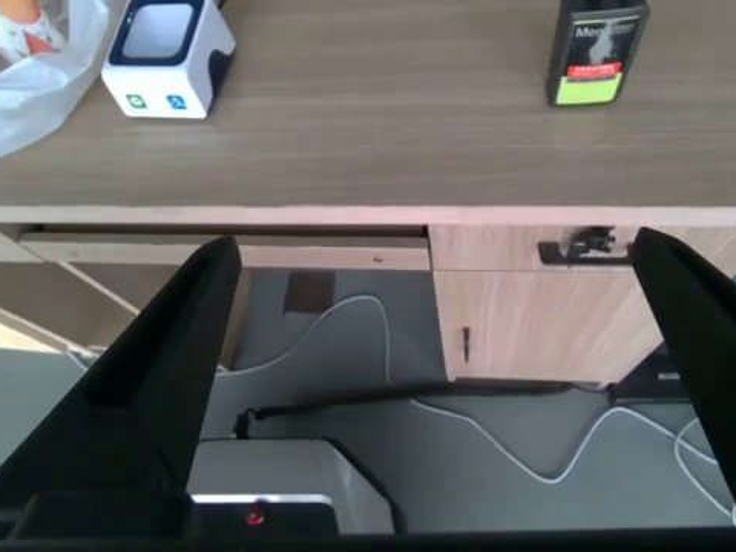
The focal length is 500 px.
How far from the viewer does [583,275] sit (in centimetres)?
55.7

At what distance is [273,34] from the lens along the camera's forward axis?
1.884ft

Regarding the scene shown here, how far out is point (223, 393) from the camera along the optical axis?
1.146 metres

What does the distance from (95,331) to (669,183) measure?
1.126 m

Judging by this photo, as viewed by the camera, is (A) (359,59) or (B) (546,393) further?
(B) (546,393)

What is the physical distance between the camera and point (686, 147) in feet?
1.401

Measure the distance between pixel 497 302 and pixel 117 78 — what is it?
495 millimetres

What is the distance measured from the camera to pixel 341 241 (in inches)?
21.33

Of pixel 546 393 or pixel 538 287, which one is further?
pixel 546 393

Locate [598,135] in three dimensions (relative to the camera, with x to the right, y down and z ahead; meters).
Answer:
(0.211, -0.128, 0.445)

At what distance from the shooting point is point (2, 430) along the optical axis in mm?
1210

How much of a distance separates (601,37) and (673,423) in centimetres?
87.1

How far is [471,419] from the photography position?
1.035m

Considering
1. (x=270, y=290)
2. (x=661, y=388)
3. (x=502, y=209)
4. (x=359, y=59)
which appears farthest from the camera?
(x=270, y=290)

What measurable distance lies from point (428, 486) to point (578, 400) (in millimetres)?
357

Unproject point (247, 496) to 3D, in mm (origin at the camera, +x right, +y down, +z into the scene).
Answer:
(-186, 344, 789)

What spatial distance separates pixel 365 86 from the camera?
0.512 metres

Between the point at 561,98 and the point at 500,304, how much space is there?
0.283 m

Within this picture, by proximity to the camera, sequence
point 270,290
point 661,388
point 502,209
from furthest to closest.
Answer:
point 270,290, point 661,388, point 502,209

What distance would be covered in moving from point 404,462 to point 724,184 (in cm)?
79.6

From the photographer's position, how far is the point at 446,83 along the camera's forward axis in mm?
497

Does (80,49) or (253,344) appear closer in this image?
(80,49)

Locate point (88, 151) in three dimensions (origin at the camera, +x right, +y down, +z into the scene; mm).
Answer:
(-289, -129, 531)
